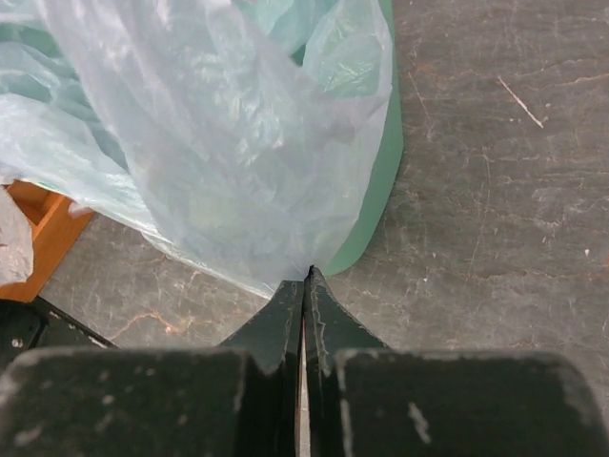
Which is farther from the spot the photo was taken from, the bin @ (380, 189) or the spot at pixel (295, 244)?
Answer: bin @ (380, 189)
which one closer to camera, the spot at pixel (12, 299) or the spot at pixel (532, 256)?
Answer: spot at pixel (532, 256)
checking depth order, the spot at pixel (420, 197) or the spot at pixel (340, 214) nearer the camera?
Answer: spot at pixel (340, 214)
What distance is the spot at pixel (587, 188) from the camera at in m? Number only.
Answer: 0.353
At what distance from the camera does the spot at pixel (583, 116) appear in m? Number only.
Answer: 0.370
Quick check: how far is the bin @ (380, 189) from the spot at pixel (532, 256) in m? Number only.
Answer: 0.142
